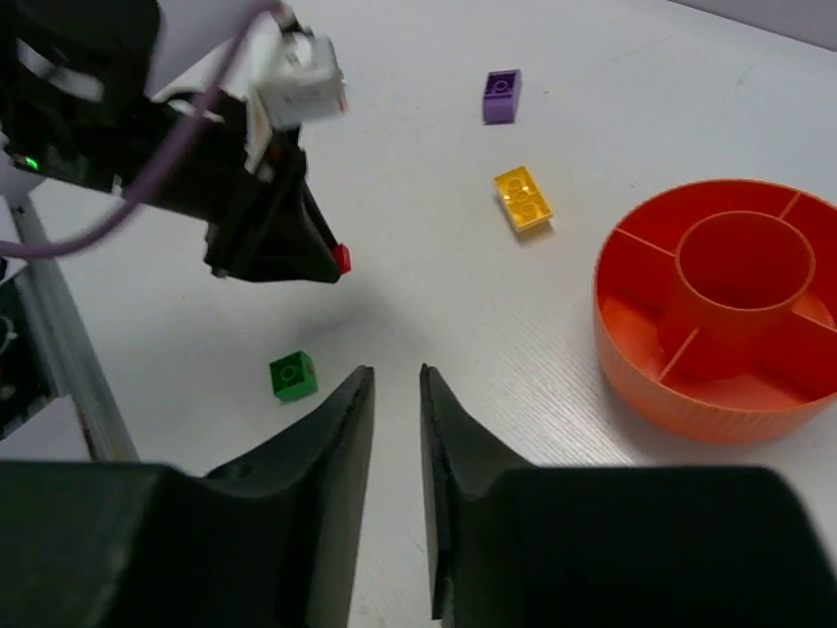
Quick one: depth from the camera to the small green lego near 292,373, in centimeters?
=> about 44.1 centimeters
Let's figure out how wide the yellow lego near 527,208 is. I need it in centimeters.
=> about 3.1 centimeters
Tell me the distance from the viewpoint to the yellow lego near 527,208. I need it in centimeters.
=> about 44.2 centimeters
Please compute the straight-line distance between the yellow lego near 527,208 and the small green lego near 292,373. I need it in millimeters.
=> about 248 millimeters
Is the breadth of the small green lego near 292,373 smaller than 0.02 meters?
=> no
